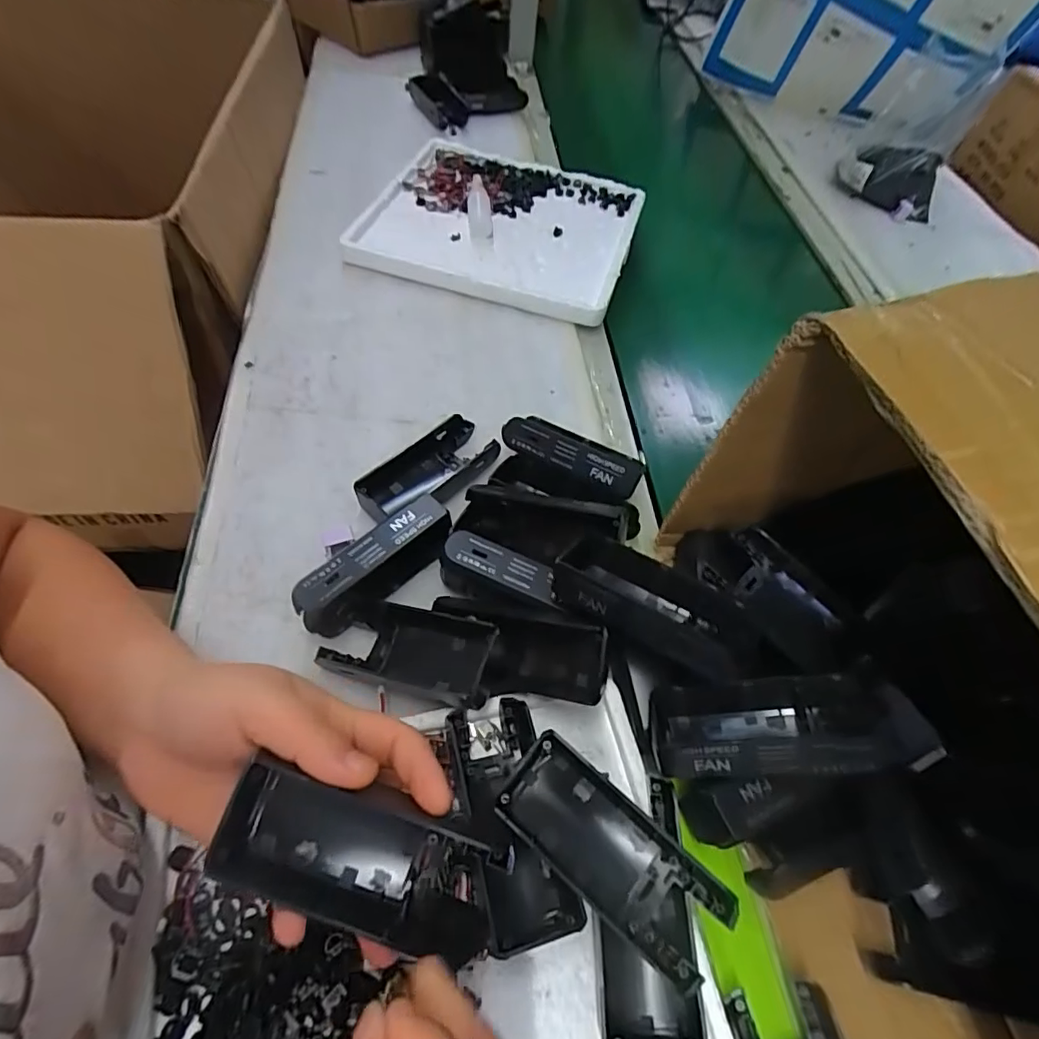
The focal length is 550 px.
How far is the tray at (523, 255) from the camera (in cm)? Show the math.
Endpoints: (377, 196), (625, 263)
Real size ~ 28.9 cm
Size in the image = sqrt((625 - 377)**2 + (263 - 196)**2) = 257 px
Depth = focal length * real size / size in the image = 550 * 28.9 / 257 = 61.8 cm
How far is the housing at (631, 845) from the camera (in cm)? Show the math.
Endpoints: (498, 796), (701, 981)
Real size ~ 12.7 cm
Size in the image = sqrt((701 - 498)**2 + (981 - 796)**2) = 275 px
Depth = focal length * real size / size in the image = 550 * 12.7 / 275 = 25.4 cm
